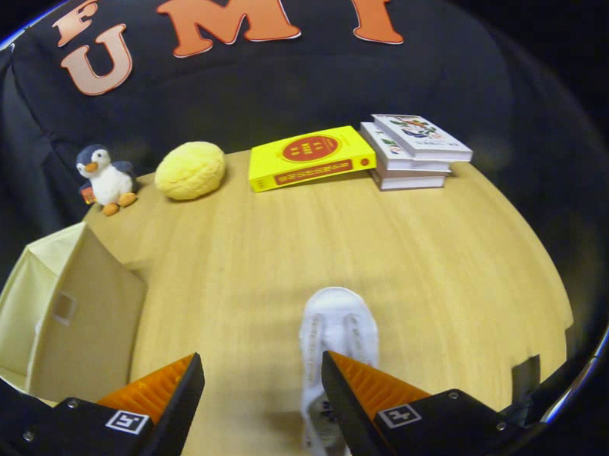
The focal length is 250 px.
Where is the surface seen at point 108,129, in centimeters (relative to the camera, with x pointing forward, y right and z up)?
(64.7, -67.0, 44.7)

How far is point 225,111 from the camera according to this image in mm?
660

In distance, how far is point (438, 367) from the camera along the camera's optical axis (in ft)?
0.764

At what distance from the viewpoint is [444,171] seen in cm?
47.7

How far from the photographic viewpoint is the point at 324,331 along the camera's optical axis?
9.17 inches

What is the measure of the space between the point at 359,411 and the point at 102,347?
0.321m

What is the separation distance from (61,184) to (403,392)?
4.101ft

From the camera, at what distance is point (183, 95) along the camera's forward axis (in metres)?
0.606

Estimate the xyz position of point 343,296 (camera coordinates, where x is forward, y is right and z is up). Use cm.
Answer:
(27.9, 4.7, -8.8)

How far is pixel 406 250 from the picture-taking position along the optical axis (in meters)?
0.384

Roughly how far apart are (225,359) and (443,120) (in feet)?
2.989

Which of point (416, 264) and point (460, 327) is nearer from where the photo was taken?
point (460, 327)

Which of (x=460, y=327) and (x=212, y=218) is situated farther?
(x=212, y=218)

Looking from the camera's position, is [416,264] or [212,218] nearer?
[416,264]

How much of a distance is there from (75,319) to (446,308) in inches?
18.71

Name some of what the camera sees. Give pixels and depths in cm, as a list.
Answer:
- yellow fuzzy ball (190, 169): 47.8 cm
- white shoe (335, 330): 23.3 cm
- wooden table (435, 261): 36.0 cm
- yellow book (309, 158): 51.4 cm
- cream storage box (65, 320): 16.2 cm
- plush penguin (106, 177): 50.7 cm

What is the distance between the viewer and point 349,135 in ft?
1.838

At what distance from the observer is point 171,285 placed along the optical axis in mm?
366
